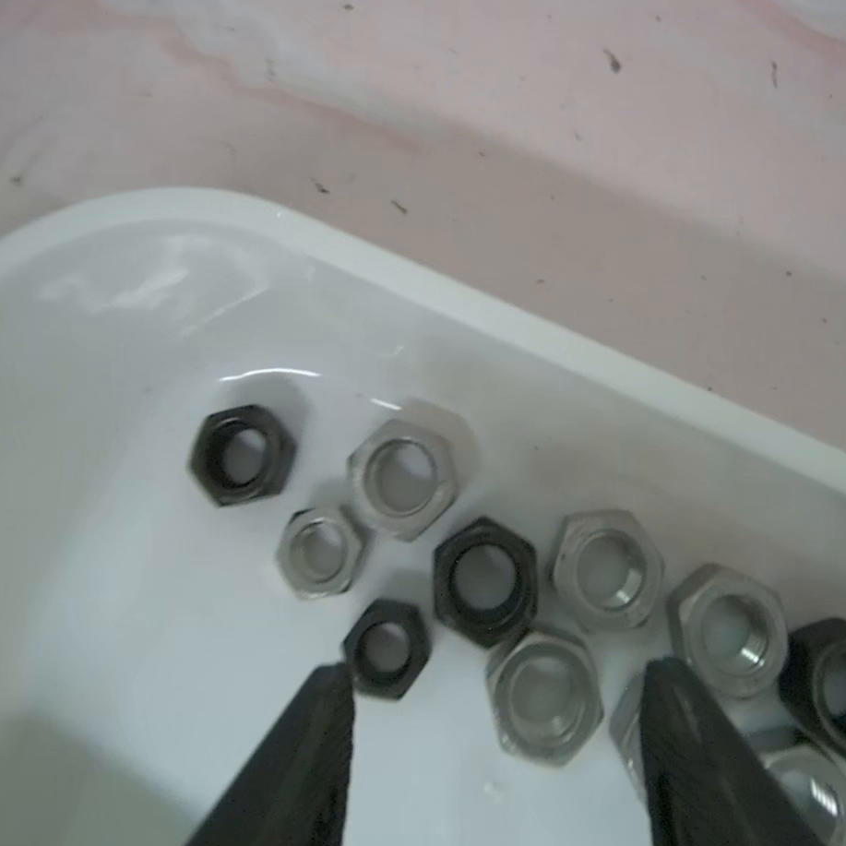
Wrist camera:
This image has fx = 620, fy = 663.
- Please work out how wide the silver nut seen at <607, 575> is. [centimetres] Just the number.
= 2.7
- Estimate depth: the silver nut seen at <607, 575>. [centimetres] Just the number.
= 15.1
